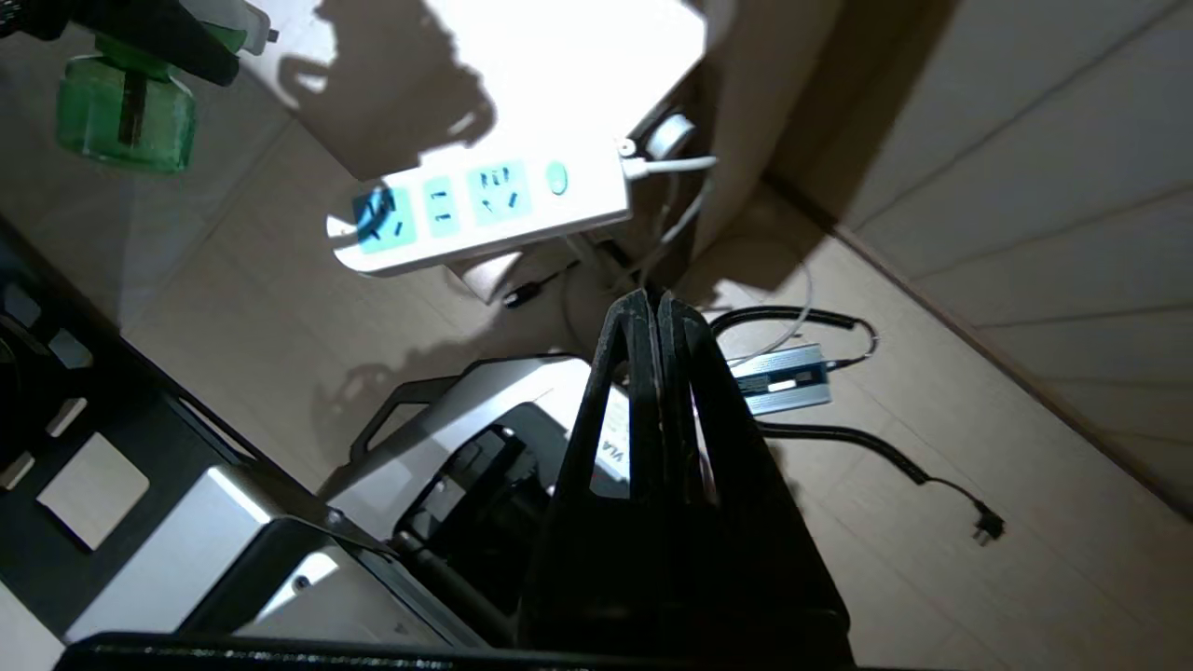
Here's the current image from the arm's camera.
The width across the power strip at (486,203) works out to 5.4 cm.
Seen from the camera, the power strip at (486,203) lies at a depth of 31.9 cm.
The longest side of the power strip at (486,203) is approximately 16.2 cm.
